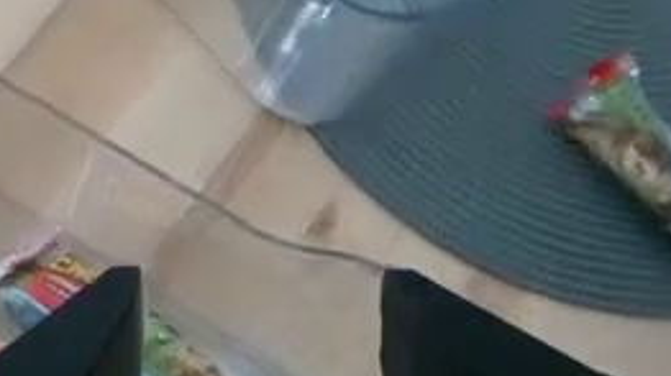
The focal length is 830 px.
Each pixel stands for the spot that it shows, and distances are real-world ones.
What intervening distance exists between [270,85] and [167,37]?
0.161 ft

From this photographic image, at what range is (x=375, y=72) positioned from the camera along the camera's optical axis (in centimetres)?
37.1

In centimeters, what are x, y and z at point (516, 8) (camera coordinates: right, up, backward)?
(8.2, 8.4, -40.5)

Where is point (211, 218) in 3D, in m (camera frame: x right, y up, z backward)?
(-0.050, -0.012, -0.328)

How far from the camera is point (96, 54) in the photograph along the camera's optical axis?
0.34m

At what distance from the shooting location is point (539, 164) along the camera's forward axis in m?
0.38

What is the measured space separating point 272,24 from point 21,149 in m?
0.12

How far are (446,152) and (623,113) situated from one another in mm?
74

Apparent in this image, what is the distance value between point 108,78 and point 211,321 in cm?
11.0

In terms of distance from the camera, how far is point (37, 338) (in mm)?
80

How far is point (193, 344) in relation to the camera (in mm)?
310

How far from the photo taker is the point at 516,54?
395mm

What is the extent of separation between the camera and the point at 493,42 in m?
0.39

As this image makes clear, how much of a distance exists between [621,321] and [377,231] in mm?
105

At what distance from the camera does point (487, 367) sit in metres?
0.08

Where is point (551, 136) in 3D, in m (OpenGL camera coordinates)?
(0.092, 0.023, -0.385)

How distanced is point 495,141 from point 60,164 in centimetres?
18.7

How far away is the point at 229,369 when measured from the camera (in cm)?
31.0
